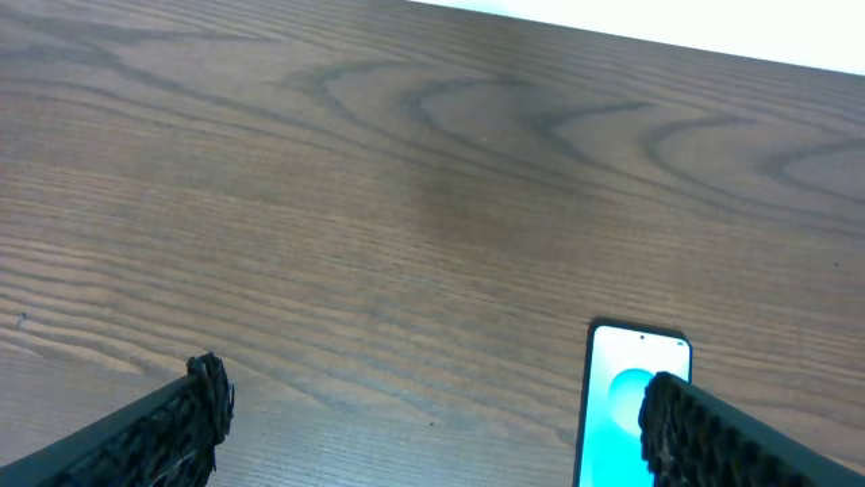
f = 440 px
Input: By how much, and which way, is the phone off to the side of the gripper, in cm? Digits only. Count right as positive.
Output: 14.7
Input: Ignoring left-right and up-down, how far ahead of the fingers along the gripper's pointing direction is the phone, in cm? Digits only.
Output: 18.3
